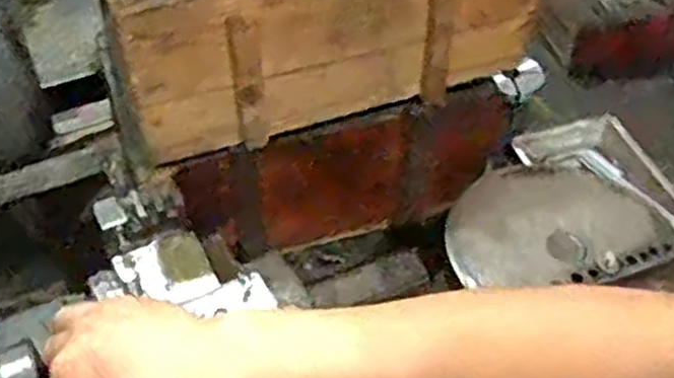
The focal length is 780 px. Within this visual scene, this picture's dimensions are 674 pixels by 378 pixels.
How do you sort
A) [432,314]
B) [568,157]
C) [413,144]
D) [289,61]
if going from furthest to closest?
[568,157], [413,144], [289,61], [432,314]

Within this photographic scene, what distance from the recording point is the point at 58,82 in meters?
1.01

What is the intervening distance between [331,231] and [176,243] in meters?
0.24

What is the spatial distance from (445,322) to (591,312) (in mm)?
64

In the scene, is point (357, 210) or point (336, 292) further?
point (357, 210)

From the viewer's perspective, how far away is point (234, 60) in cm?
60.9

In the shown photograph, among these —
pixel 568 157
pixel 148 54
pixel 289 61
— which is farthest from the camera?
pixel 568 157

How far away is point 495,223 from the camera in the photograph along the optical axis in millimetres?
657

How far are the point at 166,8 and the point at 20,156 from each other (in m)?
0.24

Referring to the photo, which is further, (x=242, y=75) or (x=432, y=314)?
(x=242, y=75)

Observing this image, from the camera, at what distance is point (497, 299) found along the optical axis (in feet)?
1.23

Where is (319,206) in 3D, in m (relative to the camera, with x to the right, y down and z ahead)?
(-0.019, 0.017, 0.797)

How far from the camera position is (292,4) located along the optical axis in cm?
60.0

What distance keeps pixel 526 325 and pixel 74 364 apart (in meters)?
0.22

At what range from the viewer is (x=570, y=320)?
349 mm

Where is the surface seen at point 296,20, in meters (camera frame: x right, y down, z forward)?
(-0.032, -0.133, 0.611)

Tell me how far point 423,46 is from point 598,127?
0.34 metres

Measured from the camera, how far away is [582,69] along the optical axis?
2176 millimetres

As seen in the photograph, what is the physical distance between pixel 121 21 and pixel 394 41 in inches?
8.94

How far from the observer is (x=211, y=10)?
57.6 cm

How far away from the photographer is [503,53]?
2.406ft

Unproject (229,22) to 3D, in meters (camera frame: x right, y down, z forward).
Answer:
(-0.082, -0.127, 0.587)

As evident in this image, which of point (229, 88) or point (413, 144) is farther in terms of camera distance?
point (413, 144)
